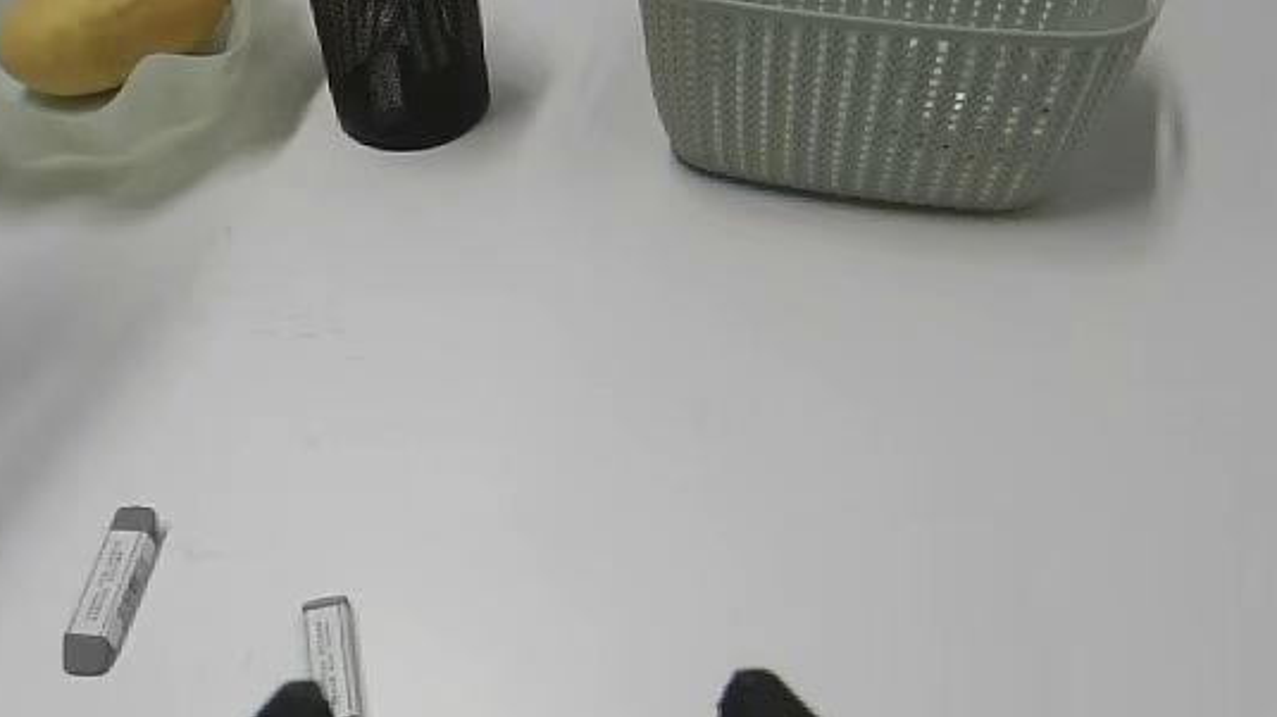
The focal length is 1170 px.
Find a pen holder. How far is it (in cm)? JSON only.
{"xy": [403, 67], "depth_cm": 52.4}
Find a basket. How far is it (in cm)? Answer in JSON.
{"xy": [894, 91], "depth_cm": 45.2}
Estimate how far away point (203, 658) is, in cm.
39.5
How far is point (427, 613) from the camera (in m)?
0.399
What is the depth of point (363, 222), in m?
0.526
